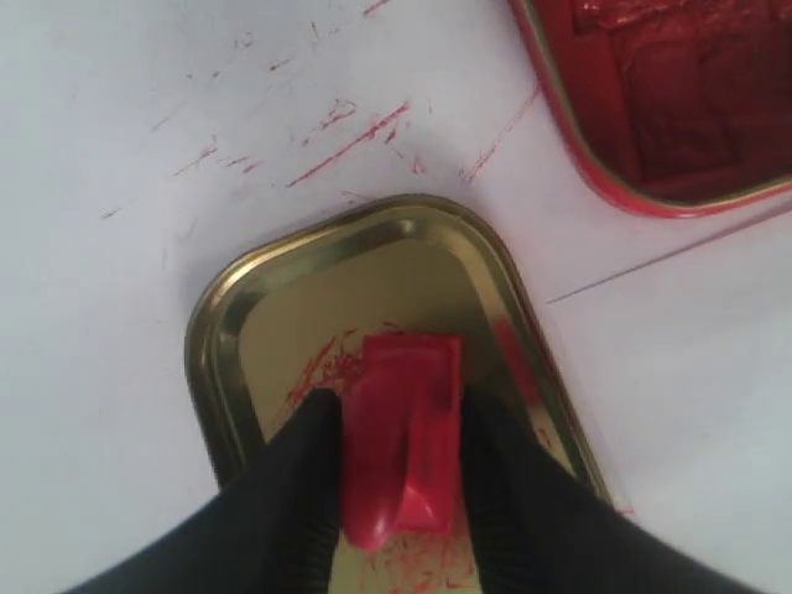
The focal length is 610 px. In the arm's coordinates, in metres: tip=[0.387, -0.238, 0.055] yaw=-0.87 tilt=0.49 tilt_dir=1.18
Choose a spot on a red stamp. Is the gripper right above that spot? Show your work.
Red stamp: pixel (404, 433)
Going straight down, the gripper lands at: (402, 431)
Gap right in the picture ≈ 0.003 m
Gap up in the picture ≈ 0.002 m
Picture right, in the arm's axes = (cos(yaw), sin(yaw)) = (cos(-0.87), sin(-0.87)) = (0.645, -0.764)
Picture up, in the arm's axes = (-sin(yaw), cos(yaw)) = (0.764, 0.645)
Move = gap right · picture right + gap up · picture up = 0.003 · (0.645, -0.764) + 0.002 · (0.764, 0.645) = (0.003, -0.001) m
Target = tip + move = (0.387, -0.238) + (0.003, -0.001) = (0.390, -0.239) m
Length of the move = √(0.003² + (-0.001)²) = 0.003 m
Lined up (within 0.02 m)? 0.003 < 0.02, so yes
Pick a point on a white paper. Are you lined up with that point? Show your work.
White paper: pixel (707, 373)
Going straight down, the gripper lands at: (402, 431)
Gap right in the picture ≈ 0.064 m
Gap up in the picture ≈ 0.010 m
Picture right, in the arm's axes = (cos(yaw), sin(yaw)) = (cos(-0.87), sin(-0.87)) = (0.645, -0.764)
Picture up, in the arm's axes = (-sin(yaw), cos(yaw)) = (0.764, 0.645)
Move = gap right · picture right + gap up · picture up = 0.064 · (0.645, -0.764) + 0.010 · (0.764, 0.645) = (0.049, -0.042) m
Target = tip + move = (0.387, -0.238) + (0.049, -0.042) = (0.436, -0.280) m
Length of the move = √(0.049² + (-0.042)²) = 0.065 m
Lined up (within 0.02 m)? 0.065 ≥ 0.02, so no
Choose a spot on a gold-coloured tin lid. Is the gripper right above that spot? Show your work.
Gold-coloured tin lid: pixel (203, 360)
Going straight down, the gripper lands at: (402, 431)
Gap right in the picture ≈ -0.059 m
Gap up in the picture ≈ 0.011 m
Picture right, in the arm's axes = (cos(yaw), sin(yaw)) = (cos(-0.87), sin(-0.87)) = (0.645, -0.764)
Picture up, in the arm's axes = (-sin(yaw), cos(yaw)) = (0.764, 0.645)
Move = gap right · picture right + gap up · picture up = -0.059 · (0.645, -0.764) + 0.011 · (0.764, 0.645) = (-0.030, 0.052) m
Target = tip + move = (0.387, -0.238) + (-0.030, 0.052) = (0.357, -0.186) m
Length of the move = √((-0.030)² + 0.052²) = 0.060 m
Lined up (within 0.02 m)? 0.060 ≥ 0.02, so no
